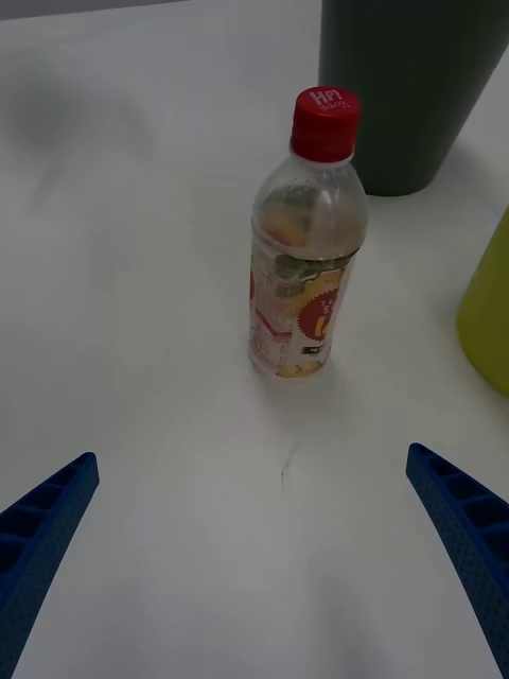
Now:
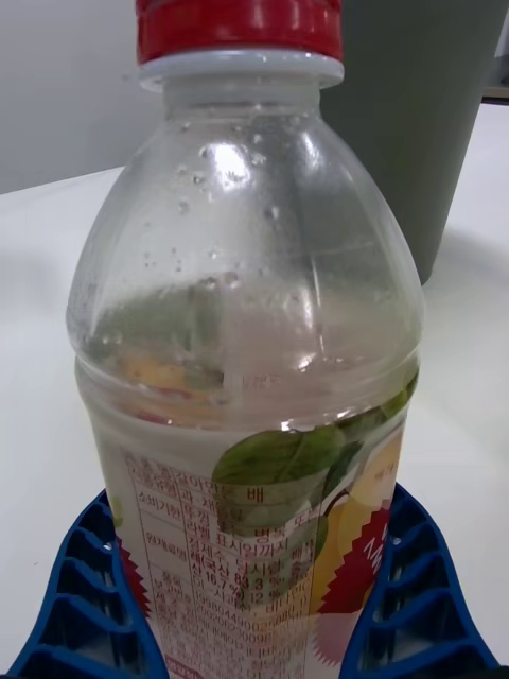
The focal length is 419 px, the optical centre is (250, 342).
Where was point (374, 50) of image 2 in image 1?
[427, 16]
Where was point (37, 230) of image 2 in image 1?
[118, 67]
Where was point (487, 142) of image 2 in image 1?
out of view
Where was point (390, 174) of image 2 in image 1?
[416, 104]
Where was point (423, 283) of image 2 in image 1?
[424, 185]
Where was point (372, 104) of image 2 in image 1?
[416, 53]
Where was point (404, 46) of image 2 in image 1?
[448, 16]
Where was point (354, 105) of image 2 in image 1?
[404, 51]
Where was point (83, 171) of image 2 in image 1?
out of view
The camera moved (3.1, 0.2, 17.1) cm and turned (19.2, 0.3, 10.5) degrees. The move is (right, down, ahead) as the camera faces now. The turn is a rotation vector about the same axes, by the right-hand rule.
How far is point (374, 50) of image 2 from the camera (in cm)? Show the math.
Match in image 1: (427, 16)
Lens distortion: too large to triangulate
Depth by eye: about 22.5 cm
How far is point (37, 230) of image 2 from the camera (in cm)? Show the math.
Match in image 1: (118, 67)
Lens distortion: too large to triangulate
Depth by eye: about 57.4 cm
